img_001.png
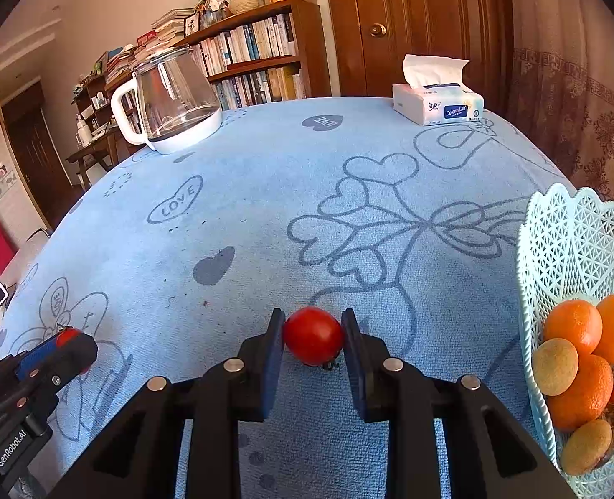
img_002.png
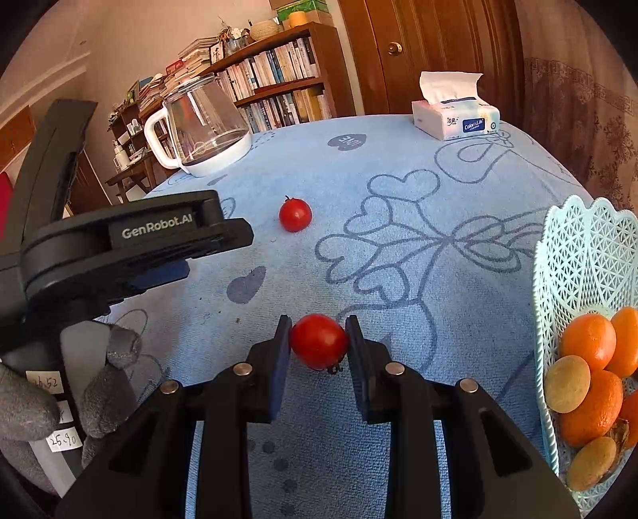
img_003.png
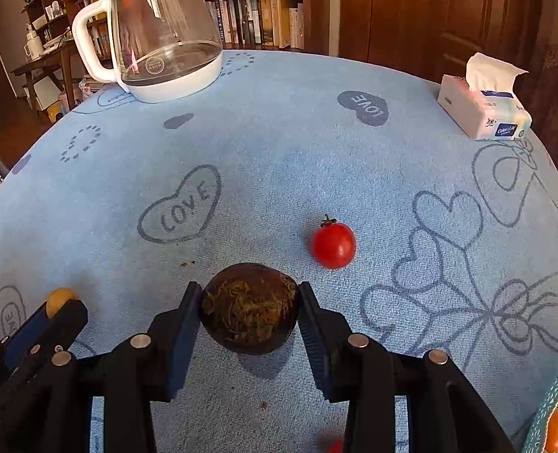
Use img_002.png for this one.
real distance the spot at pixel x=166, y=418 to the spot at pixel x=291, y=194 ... 24.7 cm
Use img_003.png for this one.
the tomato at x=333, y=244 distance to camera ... 16.4 cm
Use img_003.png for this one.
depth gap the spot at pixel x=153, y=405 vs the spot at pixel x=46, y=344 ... 3.0 cm
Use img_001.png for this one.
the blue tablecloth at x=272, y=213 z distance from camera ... 21.2 cm
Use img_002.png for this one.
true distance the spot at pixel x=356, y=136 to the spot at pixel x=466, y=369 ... 36.2 cm
